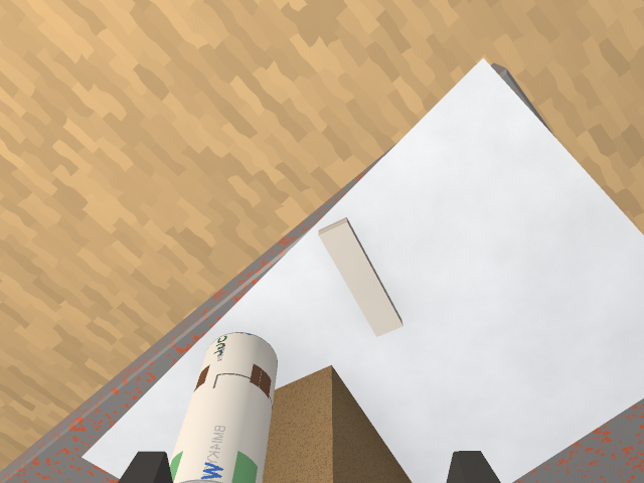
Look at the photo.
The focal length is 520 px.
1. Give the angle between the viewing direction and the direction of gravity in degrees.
26 deg
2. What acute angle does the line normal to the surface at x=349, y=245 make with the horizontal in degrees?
90 deg
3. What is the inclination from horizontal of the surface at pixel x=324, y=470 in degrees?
90 deg
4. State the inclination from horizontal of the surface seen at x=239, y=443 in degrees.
90 deg
